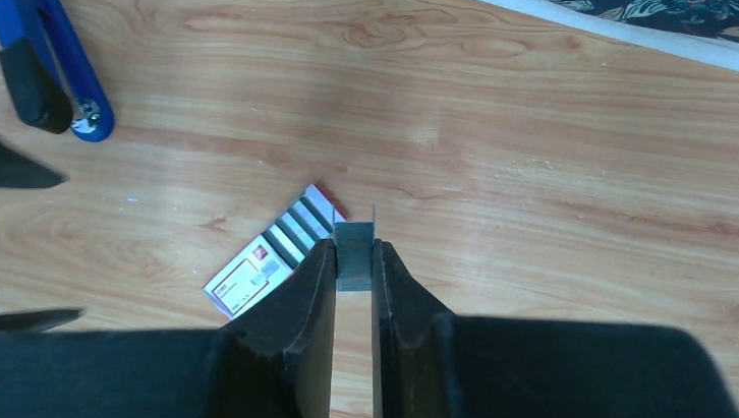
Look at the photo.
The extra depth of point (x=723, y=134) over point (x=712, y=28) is 2 inches.
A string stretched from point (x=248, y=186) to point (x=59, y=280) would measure 8 inches.
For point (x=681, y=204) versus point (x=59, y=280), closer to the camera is point (x=681, y=204).
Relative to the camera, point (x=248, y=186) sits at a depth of 13 inches.
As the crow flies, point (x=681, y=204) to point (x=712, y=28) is 5 inches.
